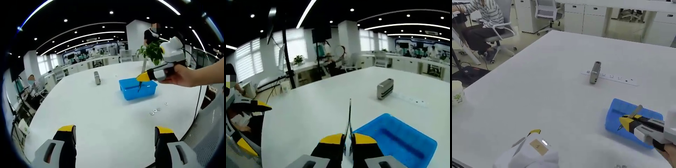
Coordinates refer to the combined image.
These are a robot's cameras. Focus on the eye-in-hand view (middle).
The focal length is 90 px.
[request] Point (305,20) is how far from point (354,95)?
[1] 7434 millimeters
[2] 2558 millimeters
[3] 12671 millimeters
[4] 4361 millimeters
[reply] [4]
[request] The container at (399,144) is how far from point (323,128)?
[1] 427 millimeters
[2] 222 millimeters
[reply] [2]
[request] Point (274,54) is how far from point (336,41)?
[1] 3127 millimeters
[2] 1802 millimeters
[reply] [1]
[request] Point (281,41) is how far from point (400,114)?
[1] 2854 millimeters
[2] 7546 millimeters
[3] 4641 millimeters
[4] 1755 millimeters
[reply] [3]
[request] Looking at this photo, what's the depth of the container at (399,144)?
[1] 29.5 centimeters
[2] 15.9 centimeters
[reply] [2]
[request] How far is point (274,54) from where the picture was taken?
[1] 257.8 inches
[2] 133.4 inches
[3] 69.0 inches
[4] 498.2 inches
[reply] [2]
